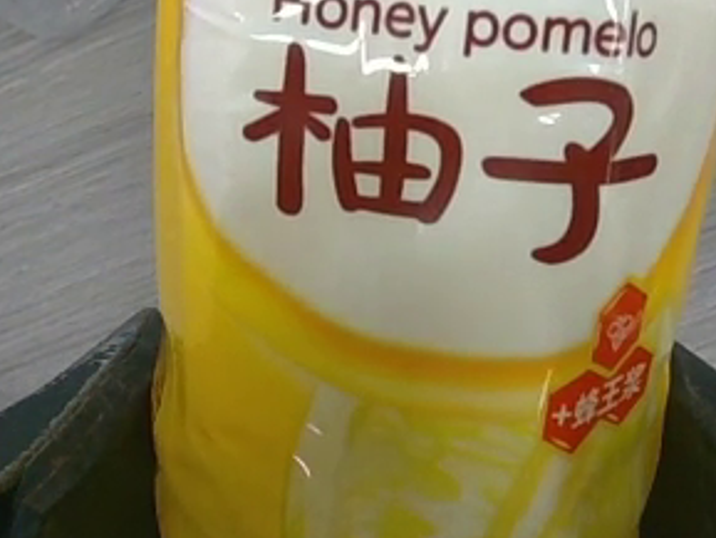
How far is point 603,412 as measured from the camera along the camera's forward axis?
0.309ft

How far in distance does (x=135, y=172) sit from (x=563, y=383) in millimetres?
273

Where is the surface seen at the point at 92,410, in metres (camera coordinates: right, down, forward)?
(-0.029, 0.015, 0.109)

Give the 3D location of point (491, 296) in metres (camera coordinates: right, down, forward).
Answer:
(0.012, 0.002, 0.087)

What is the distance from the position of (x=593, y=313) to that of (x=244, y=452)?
37 millimetres

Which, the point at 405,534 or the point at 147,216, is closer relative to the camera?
the point at 405,534

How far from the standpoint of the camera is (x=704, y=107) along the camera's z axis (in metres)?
0.086

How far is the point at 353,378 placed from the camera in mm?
91

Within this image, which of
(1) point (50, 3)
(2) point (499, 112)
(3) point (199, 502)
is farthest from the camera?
(1) point (50, 3)

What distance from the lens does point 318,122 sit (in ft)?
0.277

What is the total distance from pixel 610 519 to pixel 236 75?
0.059 metres

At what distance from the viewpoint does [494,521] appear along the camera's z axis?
0.311 ft

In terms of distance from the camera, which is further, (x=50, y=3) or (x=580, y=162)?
(x=50, y=3)

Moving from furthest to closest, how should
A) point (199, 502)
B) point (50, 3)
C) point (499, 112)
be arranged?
point (50, 3) > point (199, 502) > point (499, 112)

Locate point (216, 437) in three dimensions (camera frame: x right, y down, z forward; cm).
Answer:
(-1.4, 1.7, 9.9)

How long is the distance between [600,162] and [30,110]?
1.006 feet

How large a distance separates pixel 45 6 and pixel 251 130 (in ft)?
0.903

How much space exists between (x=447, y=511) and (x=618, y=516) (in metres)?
0.021

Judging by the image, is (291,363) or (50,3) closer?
(291,363)

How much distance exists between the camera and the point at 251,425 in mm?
96

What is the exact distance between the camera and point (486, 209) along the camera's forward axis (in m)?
0.084

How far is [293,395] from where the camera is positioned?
0.093 m

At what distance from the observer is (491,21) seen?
0.081 m
